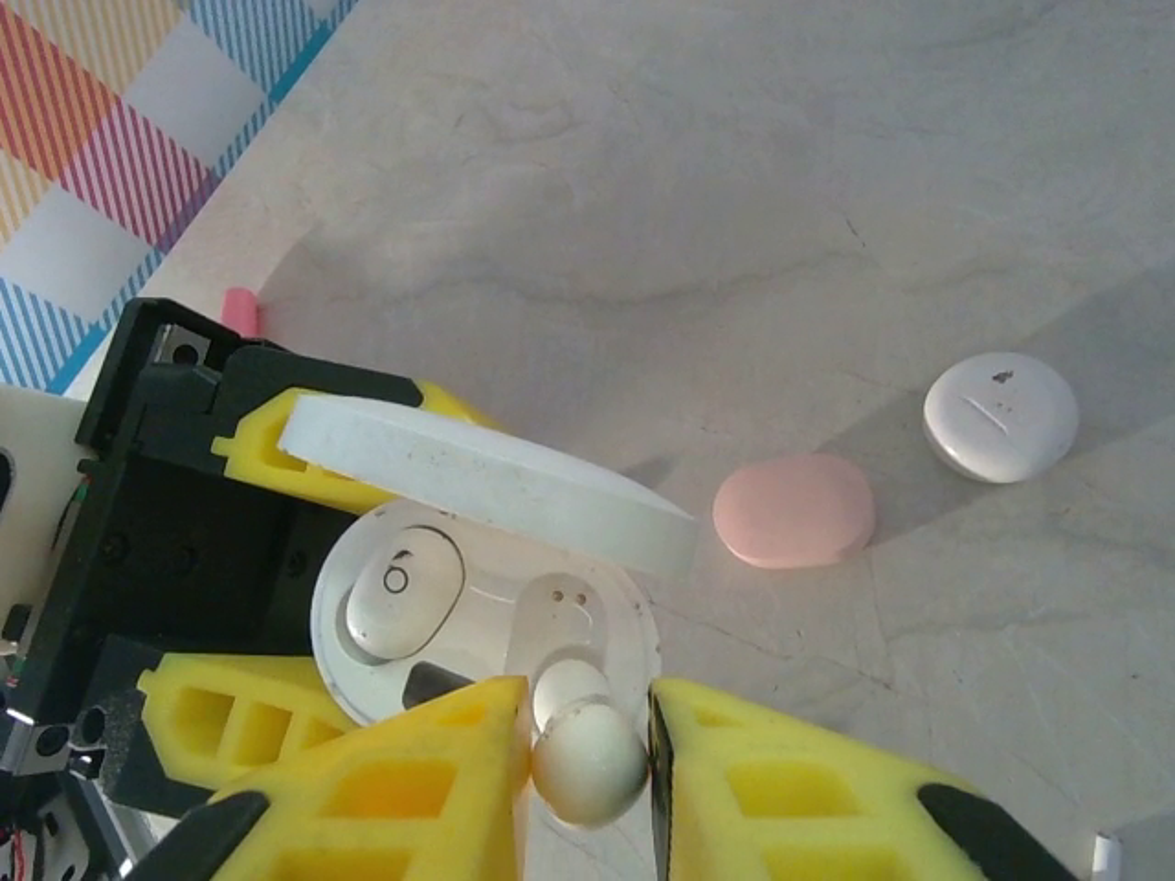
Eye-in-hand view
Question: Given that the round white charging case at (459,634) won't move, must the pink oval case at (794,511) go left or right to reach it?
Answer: left

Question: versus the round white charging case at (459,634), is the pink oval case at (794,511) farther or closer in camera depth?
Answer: farther

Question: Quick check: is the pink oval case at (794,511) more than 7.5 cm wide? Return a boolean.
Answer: False

